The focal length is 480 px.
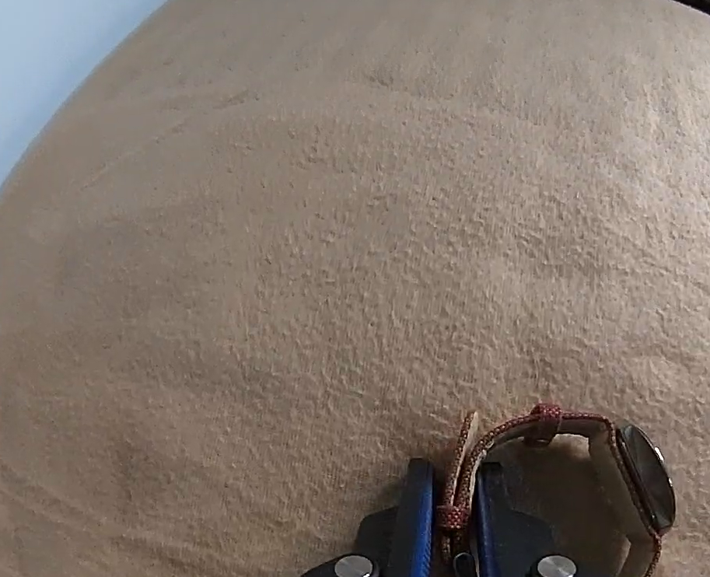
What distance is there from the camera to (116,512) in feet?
0.395

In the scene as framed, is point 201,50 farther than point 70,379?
Yes

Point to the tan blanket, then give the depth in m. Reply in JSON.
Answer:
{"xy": [372, 214], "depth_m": 0.158}

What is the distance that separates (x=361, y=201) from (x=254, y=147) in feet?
0.179

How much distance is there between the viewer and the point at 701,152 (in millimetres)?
162

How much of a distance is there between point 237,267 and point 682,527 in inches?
6.15

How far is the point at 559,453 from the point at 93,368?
0.486 ft

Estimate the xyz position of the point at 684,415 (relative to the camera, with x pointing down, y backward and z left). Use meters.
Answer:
(0.035, -0.111, -0.094)

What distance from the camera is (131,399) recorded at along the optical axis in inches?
5.40

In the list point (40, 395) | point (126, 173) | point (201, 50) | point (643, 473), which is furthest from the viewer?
point (201, 50)

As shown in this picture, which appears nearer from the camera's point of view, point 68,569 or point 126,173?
point 68,569

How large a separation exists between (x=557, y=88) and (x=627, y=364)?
13.1 cm

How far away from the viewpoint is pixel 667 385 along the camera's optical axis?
11.6 centimetres

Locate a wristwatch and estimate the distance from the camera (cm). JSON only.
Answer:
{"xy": [641, 486], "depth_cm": 8.7}

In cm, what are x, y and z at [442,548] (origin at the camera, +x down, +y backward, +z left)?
(6.1, -10.0, -1.9)

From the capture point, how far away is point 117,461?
0.420 feet

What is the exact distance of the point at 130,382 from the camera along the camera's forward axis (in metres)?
0.140

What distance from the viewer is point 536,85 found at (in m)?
0.188

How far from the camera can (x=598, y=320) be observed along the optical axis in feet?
0.424
